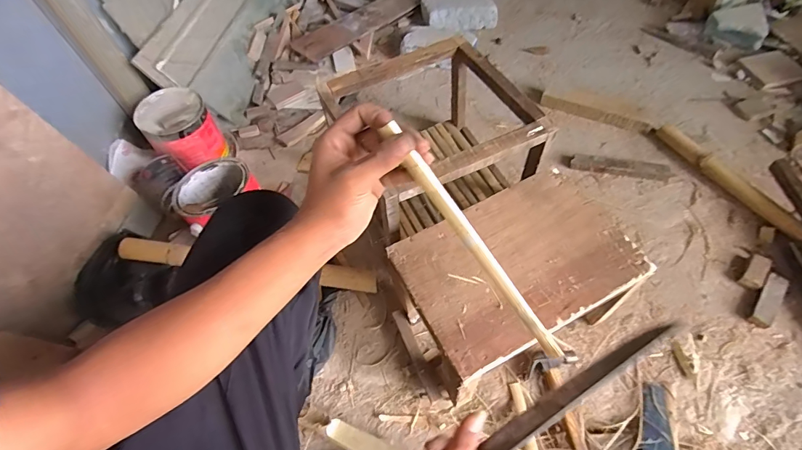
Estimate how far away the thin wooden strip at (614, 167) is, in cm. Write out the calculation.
Edges: (568, 160), (672, 174)
True size ≈ 24.0 cm
Size in the image = √((672 − 568)² + (174 − 160)²) = 105 px
Focal length ≈ 400 px
Distance from the camera = focal length × true size ÷ size in the image = 400 × 24.0 ÷ 105 = 91.4 cm
